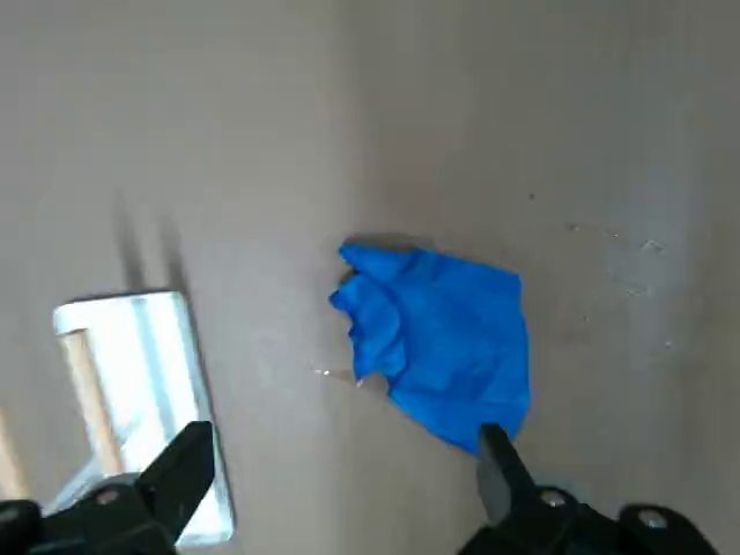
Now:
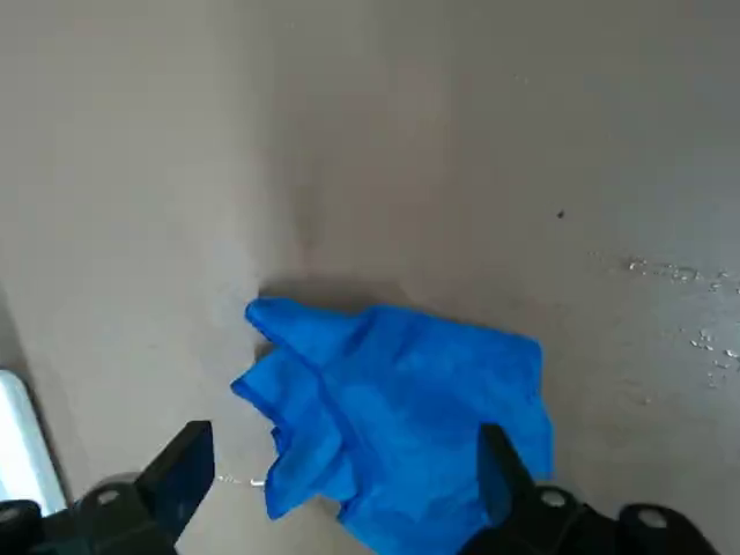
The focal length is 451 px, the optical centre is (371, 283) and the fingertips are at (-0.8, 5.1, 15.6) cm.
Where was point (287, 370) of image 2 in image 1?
[365, 288]
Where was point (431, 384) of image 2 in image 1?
[453, 299]
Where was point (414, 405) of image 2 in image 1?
[444, 311]
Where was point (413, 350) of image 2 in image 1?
[442, 278]
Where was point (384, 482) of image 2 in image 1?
[423, 361]
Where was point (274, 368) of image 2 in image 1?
[357, 286]
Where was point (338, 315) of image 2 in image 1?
[396, 254]
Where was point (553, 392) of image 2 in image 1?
[528, 307]
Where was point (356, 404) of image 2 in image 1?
[408, 308]
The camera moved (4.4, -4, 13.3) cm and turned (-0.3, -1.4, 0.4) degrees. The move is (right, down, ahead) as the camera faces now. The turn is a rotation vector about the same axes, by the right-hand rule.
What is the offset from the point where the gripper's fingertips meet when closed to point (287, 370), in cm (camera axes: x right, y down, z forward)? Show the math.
In image 1: (365, 288)
Lens distortion: small
Without the rotation = (365, 288) rotated by (0.3, 1.4, -0.4) degrees = (376, 286)
Disparity in x = 376 - 287 = 89 px
Pixels from centre = 376 - 371 = 5 px
Depth = (focal length * move right - pixels from centre * move ahead) / disparity = (451 * 4.4 - 5 * 13.3) / 89 = (1984.4 - 66.5) / 89 = 1917.9 / 89 = 21.5 cm
Right of the camera = (x - centre x) * depth / focal length = (287 - 371) * 21.5 / 451 = -4.0 cm
Down from the camera = (y - centre y) * depth / focal length = (370 - 283) * 21.5 / 451 = 4.1 cm
Offset = (right, down, depth) - fingertips = (-4.0, 4.1, 21.5) - (-0.8, 5.1, 15.6) = (-3.2, -1.0, 5.9) cm
Would closing now pinch that exact spot? no
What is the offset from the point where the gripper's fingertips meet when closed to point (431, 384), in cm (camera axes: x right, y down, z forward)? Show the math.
In image 1: (453, 299)
Lens distortion: small
Without the rotation = (453, 299) rotated by (0.3, 1.4, -0.4) degrees = (465, 296)
Disparity in y = 296 - 384 = -88 px
Pixels from centre = 296 - 283 = 13 px
Depth = (focal length * move down - pixels from centre * move ahead) / disparity = (451 * (-4) - 13 * 13.3) / (-88) = (-1804 - 172.9) / (-88) = -1976.9 / (-88) = 22.5 cm
Right of the camera = (x - centre x) * depth / focal length = (431 - 371) * 22.5 / 451 = 3.0 cm
Down from the camera = (y - centre y) * depth / focal length = (384 - 283) * 22.5 / 451 = 5.0 cm
Offset = (right, down, depth) - fingertips = (3.0, 5.0, 22.5) - (-0.8, 5.1, 15.6) = (3.8, -0.1, 6.9) cm
Would closing now pinch that exact spot? no
